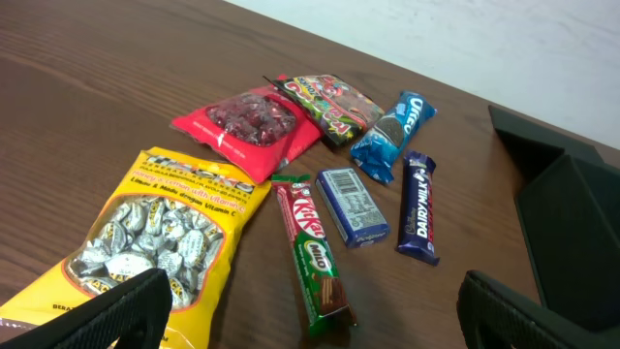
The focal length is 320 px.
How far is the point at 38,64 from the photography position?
1.088 ft

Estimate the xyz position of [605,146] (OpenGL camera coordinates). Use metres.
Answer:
(0.548, 0.052, -0.582)

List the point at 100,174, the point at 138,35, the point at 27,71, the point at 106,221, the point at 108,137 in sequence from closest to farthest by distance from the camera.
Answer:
the point at 106,221
the point at 100,174
the point at 108,137
the point at 27,71
the point at 138,35

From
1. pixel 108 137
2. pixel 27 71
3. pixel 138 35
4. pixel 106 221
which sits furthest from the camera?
pixel 138 35

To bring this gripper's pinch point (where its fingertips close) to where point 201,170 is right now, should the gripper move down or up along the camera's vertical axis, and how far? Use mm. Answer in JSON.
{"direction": "up", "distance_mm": 38}

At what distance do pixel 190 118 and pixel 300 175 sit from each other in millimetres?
119

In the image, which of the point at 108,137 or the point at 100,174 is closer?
the point at 100,174

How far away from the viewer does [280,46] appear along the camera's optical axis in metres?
0.508

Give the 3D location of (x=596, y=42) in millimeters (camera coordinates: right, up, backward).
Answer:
(463, 216, -508)

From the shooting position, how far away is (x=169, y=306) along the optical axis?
0.099m

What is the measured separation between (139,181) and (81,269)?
72 mm

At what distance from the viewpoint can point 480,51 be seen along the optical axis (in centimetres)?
55.4

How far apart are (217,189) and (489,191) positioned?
0.323m

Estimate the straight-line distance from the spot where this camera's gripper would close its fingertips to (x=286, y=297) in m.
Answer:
0.147

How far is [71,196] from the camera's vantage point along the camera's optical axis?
0.240 m

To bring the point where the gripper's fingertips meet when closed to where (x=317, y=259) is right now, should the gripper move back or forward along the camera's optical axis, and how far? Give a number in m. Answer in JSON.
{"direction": "forward", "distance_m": 0.141}

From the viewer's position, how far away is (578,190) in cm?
30.2

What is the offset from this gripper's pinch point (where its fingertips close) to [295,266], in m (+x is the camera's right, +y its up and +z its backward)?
(-0.012, -0.038, -0.153)

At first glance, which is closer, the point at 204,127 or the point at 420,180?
the point at 204,127

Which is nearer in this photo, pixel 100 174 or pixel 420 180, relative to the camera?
pixel 100 174

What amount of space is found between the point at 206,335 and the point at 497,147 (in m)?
0.460

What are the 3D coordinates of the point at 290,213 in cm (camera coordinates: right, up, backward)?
(-1.9, -3.3, -26.5)

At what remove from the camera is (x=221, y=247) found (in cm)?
22.1

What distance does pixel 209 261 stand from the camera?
21.1 cm

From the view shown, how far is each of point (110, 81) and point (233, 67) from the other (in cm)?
14.9

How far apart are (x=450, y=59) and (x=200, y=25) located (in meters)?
0.437

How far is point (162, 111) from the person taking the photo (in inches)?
13.02
